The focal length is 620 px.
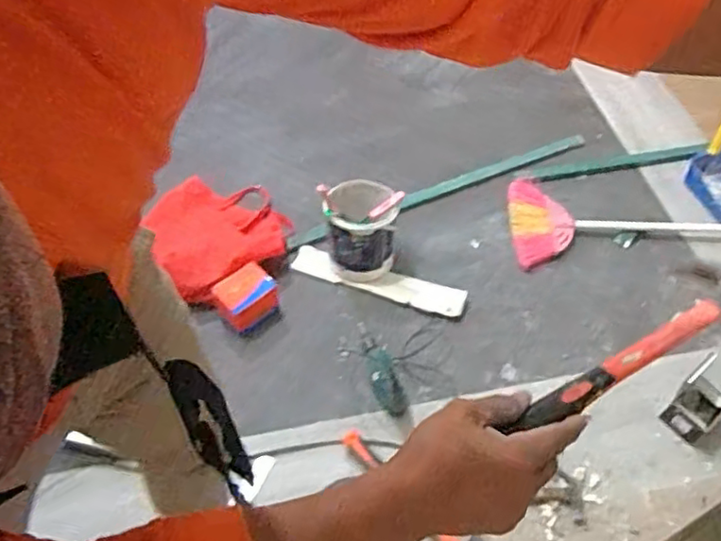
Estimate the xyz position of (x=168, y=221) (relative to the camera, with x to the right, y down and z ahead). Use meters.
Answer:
(-0.482, -0.124, 1.611)

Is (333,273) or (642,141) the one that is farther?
(642,141)

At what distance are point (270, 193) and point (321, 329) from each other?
0.507 metres

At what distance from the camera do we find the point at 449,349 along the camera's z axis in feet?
4.870

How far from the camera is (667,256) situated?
65.42 inches

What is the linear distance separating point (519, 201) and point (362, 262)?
1.631ft

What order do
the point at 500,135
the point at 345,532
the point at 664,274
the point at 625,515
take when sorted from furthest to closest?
1. the point at 500,135
2. the point at 664,274
3. the point at 625,515
4. the point at 345,532

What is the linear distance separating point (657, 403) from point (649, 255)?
447 mm

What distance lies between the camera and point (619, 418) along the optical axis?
4.539 ft

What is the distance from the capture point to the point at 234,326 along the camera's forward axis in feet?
4.917

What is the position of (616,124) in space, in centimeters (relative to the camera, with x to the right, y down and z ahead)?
(82.0, -47.0, 194.9)

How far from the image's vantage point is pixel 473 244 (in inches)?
66.17

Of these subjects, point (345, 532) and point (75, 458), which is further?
point (75, 458)

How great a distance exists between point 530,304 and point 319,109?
962mm

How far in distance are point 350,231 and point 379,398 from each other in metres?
0.391

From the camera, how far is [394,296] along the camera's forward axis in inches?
60.90

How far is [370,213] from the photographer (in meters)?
1.501

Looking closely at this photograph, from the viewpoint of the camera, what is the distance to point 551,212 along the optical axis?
168.9 cm

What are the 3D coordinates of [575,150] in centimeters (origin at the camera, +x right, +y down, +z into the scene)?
(67.3, -37.5, 190.8)

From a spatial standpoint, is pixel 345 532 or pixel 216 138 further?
pixel 216 138

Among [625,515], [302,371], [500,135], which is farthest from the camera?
[500,135]

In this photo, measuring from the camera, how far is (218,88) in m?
2.069

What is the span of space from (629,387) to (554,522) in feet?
1.276
